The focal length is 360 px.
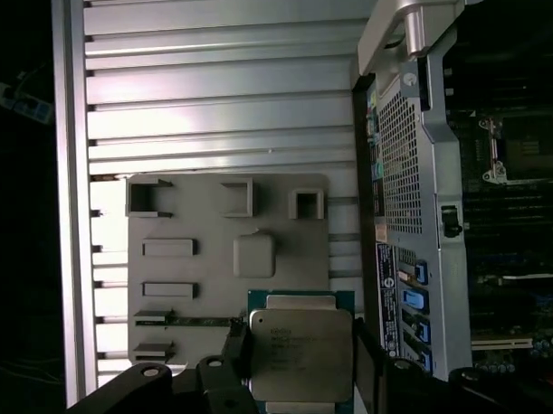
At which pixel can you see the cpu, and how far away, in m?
(301, 354), 0.147 m

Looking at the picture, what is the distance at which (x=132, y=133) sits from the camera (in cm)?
39.8

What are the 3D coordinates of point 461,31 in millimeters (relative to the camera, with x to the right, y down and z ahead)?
(157, -149, 303)

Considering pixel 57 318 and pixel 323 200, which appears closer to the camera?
pixel 323 200

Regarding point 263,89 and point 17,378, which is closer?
point 263,89

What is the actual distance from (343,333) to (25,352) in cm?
149.3

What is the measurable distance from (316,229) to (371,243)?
0.059 metres

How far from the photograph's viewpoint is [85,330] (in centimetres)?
39.2

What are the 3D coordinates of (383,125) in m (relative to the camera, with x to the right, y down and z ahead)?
(0.097, -0.074, 0.325)

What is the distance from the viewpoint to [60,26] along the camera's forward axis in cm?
40.0

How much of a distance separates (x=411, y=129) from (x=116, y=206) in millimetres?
313

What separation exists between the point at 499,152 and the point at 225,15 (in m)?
0.327

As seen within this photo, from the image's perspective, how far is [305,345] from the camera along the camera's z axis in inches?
5.79

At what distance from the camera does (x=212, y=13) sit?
399 mm

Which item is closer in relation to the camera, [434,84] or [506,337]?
[434,84]

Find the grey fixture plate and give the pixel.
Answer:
[196,222]

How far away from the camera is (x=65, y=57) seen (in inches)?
15.78

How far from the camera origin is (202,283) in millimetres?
385

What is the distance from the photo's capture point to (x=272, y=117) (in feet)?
1.291
